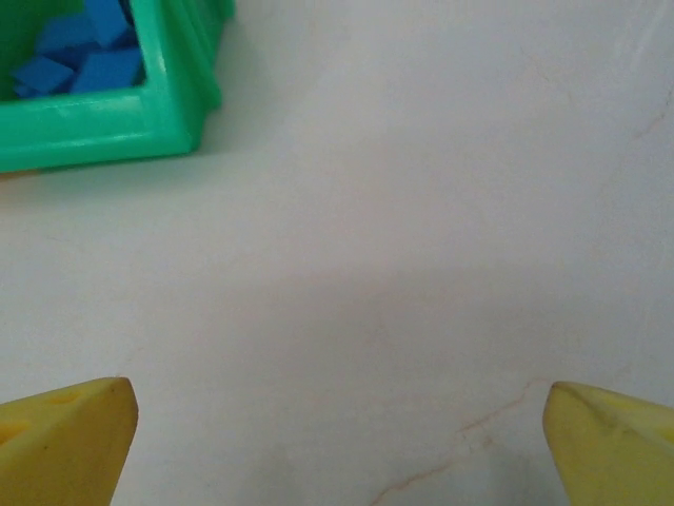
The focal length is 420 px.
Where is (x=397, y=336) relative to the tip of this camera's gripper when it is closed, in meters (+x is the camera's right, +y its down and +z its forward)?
(0.021, -0.003, 0.057)

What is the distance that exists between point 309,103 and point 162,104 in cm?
7.9

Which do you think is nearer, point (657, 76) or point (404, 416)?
point (404, 416)

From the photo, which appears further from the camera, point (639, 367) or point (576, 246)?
point (576, 246)

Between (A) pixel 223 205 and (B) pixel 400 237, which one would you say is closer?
(B) pixel 400 237

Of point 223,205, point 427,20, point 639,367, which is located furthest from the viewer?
point 427,20

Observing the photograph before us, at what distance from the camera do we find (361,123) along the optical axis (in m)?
0.210

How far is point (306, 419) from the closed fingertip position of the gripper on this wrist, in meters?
0.054

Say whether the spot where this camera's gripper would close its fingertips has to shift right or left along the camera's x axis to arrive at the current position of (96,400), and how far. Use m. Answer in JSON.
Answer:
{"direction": "left", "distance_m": 0.048}

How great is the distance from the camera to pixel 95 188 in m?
0.215

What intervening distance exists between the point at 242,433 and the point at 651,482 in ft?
0.378

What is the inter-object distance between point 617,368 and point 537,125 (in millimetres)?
113

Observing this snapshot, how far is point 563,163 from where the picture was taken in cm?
17.9

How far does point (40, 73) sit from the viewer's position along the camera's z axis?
214 mm

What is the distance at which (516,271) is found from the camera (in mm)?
157

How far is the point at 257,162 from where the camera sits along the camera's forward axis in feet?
0.678

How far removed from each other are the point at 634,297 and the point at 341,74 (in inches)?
7.01

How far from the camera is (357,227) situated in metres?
0.178

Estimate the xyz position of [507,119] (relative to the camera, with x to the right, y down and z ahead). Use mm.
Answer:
(82, -64, 197)

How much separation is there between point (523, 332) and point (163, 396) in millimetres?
133

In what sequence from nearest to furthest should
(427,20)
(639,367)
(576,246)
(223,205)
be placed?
(639,367) < (576,246) < (223,205) < (427,20)

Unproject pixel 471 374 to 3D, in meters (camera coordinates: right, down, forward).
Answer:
(0.047, 0.042, 0.141)

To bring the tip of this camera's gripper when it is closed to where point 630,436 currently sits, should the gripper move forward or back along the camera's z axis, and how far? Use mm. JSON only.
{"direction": "back", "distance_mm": 25}

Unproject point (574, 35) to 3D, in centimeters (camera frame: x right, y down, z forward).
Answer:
(12.9, -11.7, 22.0)

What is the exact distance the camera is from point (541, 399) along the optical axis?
5.25 inches

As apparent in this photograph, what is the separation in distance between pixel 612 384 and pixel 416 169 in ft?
0.368

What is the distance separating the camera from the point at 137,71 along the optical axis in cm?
20.4
